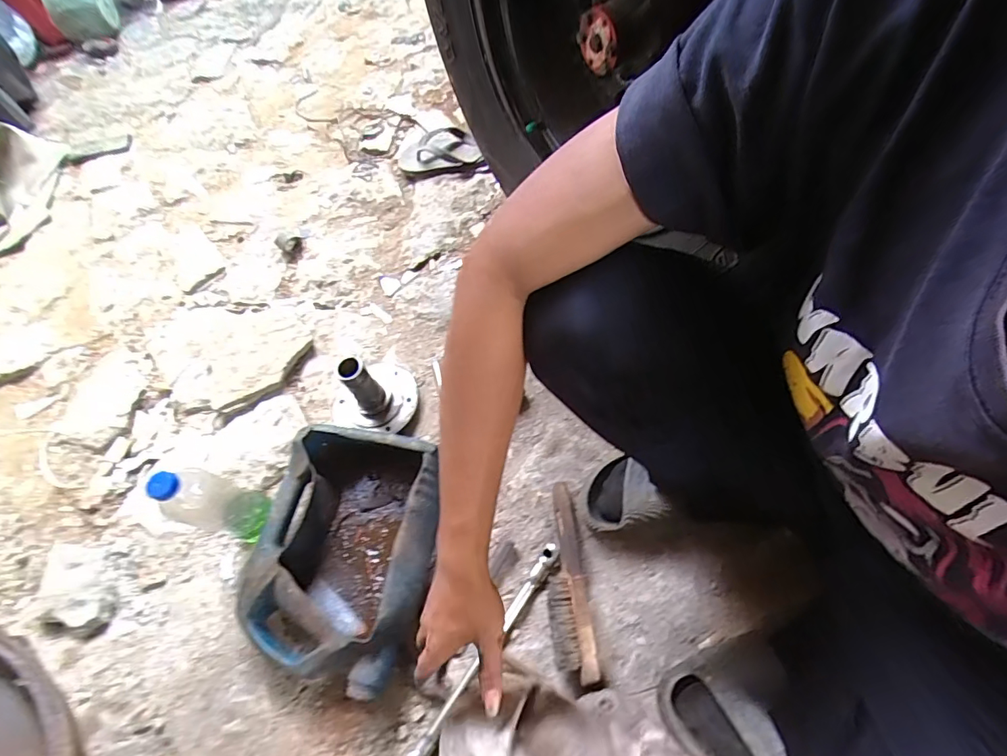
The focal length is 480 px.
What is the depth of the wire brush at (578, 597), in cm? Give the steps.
Edges: (560, 481), (592, 688)
Real size parallel to the image plane ≈ 27.6 cm
Size in the image = √((592 - 560)² + (688 - 481)²) = 209 px
Distance = focal length · real size / size in the image = 480 · 27.6 / 209 = 63.4 cm
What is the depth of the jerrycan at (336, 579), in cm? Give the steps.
Edges: (393, 434), (297, 676)
Real size parallel to the image plane ≈ 35.7 cm
Size in the image = √((393 - 297)² + (676 - 434)²) = 260 px
Distance = focal length · real size / size in the image = 480 · 35.7 / 260 = 65.9 cm
